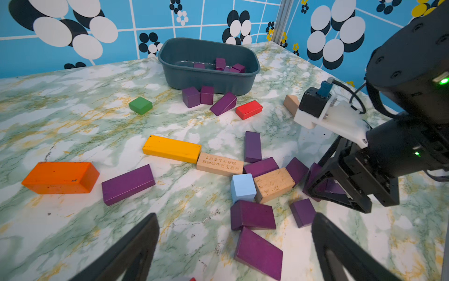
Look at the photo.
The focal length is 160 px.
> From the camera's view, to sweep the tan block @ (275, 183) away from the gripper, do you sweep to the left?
no
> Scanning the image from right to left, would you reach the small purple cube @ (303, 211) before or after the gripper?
before
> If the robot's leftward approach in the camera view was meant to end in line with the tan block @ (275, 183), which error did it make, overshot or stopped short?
overshot
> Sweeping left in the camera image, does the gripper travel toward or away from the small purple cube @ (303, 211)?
away from
